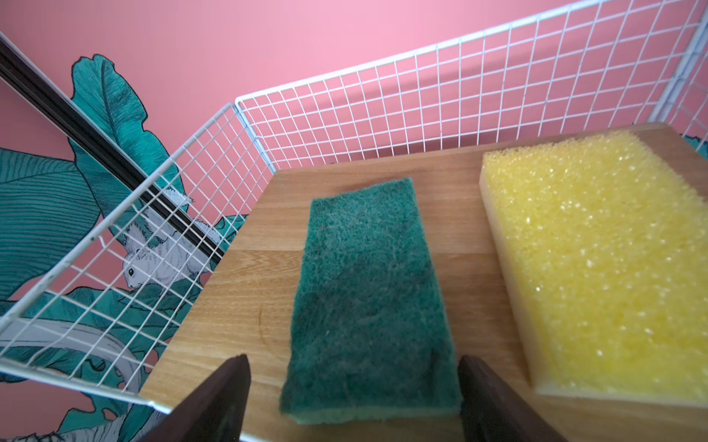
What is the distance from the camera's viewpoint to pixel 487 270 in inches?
4.92

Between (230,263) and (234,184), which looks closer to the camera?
(230,263)

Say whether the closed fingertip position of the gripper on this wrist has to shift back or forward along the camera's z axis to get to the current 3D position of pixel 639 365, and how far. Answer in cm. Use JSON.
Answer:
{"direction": "back", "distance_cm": 2.3}

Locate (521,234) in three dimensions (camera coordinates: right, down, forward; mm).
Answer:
(75, 3, 108)

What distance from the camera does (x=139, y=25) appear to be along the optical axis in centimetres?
36.0

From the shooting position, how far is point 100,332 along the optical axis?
1.644 feet

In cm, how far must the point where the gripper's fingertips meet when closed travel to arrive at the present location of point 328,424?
3.0

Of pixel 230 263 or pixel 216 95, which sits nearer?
pixel 230 263

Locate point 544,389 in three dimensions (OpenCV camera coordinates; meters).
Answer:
(0.068, 0.053, 0.087)

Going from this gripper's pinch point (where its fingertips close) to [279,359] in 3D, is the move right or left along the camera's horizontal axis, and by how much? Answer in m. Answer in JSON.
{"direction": "left", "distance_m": 0.037}

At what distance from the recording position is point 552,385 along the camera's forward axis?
0.270ft

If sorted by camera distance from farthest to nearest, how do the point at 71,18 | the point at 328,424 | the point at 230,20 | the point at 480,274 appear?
the point at 71,18
the point at 230,20
the point at 480,274
the point at 328,424

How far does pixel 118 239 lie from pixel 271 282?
0.59 m

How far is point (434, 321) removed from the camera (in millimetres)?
97

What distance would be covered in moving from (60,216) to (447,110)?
0.71 m

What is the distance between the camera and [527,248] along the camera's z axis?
103mm

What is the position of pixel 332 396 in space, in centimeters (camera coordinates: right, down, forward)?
(-0.7, 5.9, 9.2)

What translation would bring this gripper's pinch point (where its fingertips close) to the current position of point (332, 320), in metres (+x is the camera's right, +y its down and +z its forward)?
(-0.009, -0.012, 0.015)

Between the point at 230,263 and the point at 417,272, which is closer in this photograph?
the point at 417,272

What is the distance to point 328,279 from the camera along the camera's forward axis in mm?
125

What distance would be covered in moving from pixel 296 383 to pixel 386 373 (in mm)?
36

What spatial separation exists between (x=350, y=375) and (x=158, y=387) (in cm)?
12.2

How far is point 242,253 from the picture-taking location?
7.51 inches

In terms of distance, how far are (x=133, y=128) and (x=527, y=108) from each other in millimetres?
698

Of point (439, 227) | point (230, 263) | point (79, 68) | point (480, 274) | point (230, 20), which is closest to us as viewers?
point (480, 274)

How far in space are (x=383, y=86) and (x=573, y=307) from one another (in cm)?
36.5

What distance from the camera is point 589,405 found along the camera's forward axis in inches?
3.33
